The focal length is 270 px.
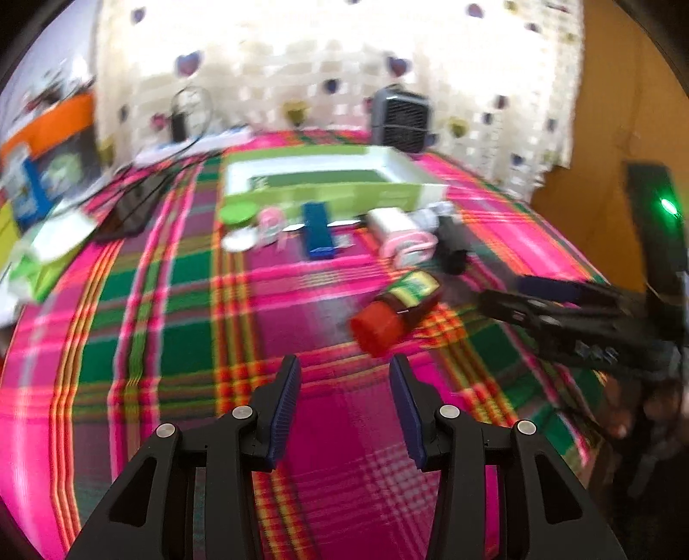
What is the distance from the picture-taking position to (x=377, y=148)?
0.363 metres

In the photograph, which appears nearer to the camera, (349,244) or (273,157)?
(349,244)

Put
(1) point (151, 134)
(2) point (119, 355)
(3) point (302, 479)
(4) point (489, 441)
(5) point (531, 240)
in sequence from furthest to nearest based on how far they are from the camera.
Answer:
(1) point (151, 134) → (5) point (531, 240) → (2) point (119, 355) → (3) point (302, 479) → (4) point (489, 441)

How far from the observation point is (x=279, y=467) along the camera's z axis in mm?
101

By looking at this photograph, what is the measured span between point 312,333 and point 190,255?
131mm

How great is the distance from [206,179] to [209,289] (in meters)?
0.228

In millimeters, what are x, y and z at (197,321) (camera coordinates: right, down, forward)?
(-95, 18, 153)

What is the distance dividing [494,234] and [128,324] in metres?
0.373

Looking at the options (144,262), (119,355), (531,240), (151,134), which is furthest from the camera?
(151,134)

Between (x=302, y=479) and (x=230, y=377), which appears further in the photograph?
(x=230, y=377)

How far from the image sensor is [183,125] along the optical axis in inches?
14.99

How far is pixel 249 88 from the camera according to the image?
44.1 centimetres

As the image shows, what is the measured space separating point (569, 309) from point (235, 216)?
0.774 feet

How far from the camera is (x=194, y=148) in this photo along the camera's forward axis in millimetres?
408

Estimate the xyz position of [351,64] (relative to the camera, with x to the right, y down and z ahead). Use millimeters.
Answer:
(19, -553, 466)

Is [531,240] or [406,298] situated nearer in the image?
[406,298]

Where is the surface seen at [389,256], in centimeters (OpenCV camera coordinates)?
(3.8, -3.0, 21.9)

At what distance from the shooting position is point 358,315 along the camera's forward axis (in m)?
0.140

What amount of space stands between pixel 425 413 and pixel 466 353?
9.7cm

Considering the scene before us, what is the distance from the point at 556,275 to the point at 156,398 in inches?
15.07

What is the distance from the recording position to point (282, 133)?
0.530 meters

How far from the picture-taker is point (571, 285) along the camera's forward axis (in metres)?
0.151

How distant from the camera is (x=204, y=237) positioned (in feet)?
0.709
